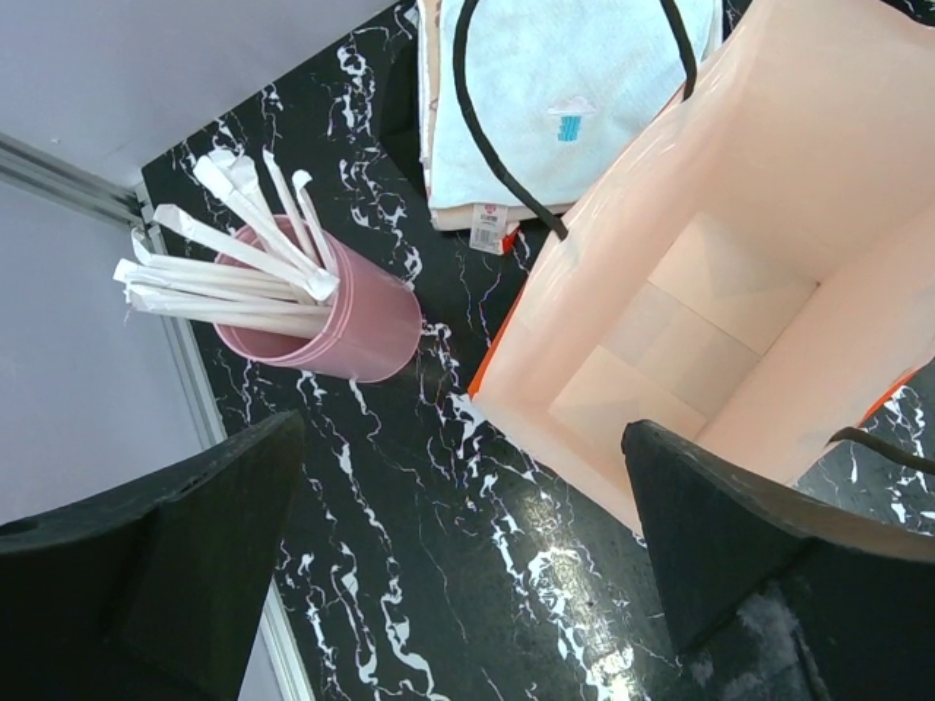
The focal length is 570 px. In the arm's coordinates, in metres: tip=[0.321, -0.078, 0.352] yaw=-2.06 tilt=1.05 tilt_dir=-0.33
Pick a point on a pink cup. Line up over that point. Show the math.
Pink cup: pixel (368, 342)
Going straight down, the gripper lands at: (520, 436)
Gap right in the image ≈ -0.146 m
Gap up in the image ≈ 0.075 m
Image right, in the arm's axes = (cos(yaw), sin(yaw)) = (cos(-2.06), sin(-2.06)) = (-0.470, -0.883)
Image up, in the arm's axes = (-sin(yaw), cos(yaw)) = (0.883, -0.470)
Move = gap right × image right + gap up × image up = -0.146 × (-0.470, -0.883) + 0.075 × (0.883, -0.470) = (0.135, 0.094) m
New position = tip + move = (0.321, -0.078) + (0.135, 0.094) = (0.456, 0.016) m
Length of the move = √(0.135² + 0.094²) = 0.165 m
Lined up before moving (within 0.02 m)? 0.165 ≥ 0.02, so no
